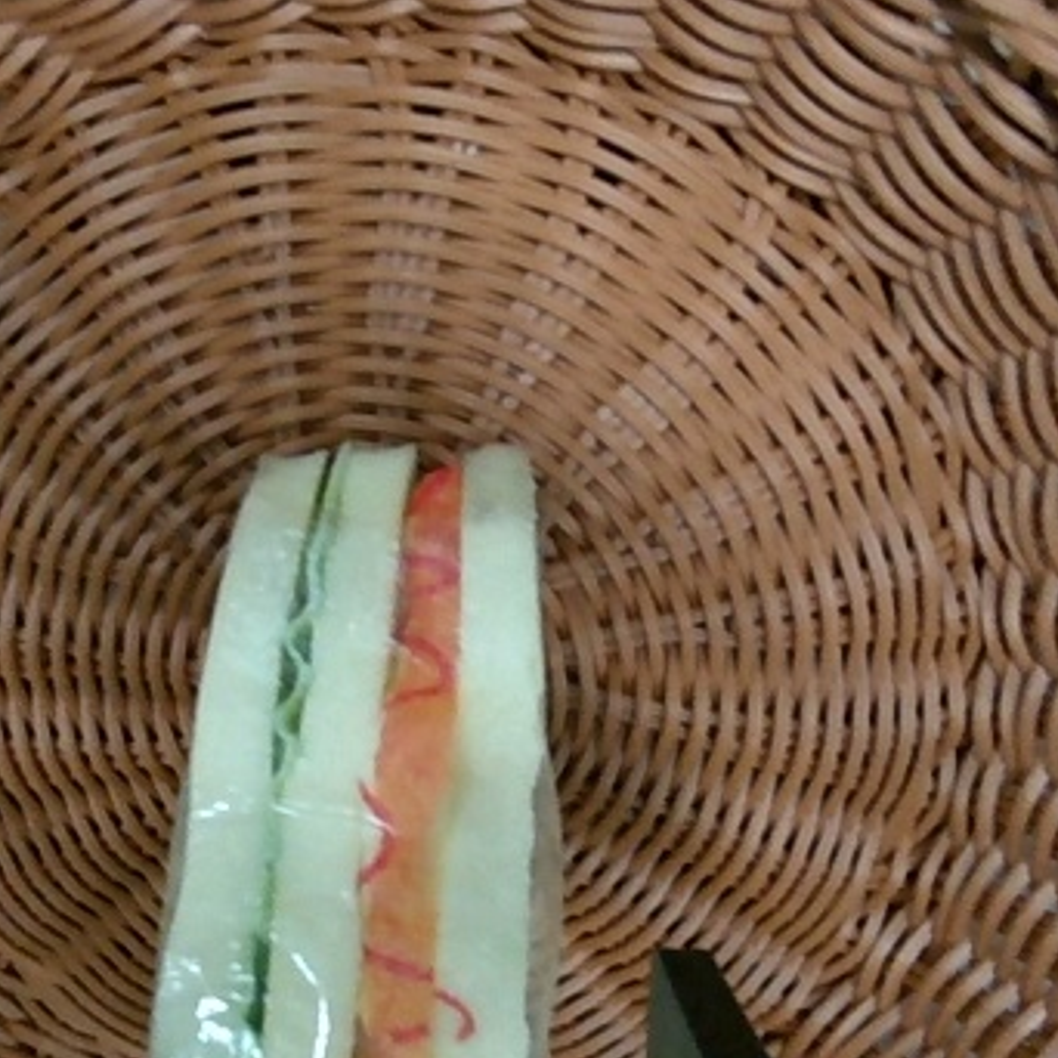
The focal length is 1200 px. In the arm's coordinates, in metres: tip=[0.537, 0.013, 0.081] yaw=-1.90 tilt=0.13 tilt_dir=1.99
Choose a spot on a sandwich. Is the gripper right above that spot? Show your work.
Sandwich: at (372, 877)
Spot straight below the gripper: (306, 966)
Gap right in the image ≈ 0.009 m
Gap up in the image ≈ 0.013 m
Image right, in the arm's axes = (cos(yaw), sin(yaw)) = (cos(-1.90), sin(-1.90)) = (-0.323, -0.946)
Image up, in the arm's axes = (-sin(yaw), cos(yaw)) = (0.946, -0.323)
Move = gap right · image right + gap up · image up = 0.009 · (-0.323, -0.946) + 0.013 · (0.946, -0.323) = (0.009, -0.013) m
Goal = tip + move = (0.537, 0.013) + (0.009, -0.013) = (0.546, 0.000) m
Length of the move = √(0.009² + (-0.013)²) = 0.016 m
Lined up (within 0.02 m)? 0.016 < 0.02, so yes
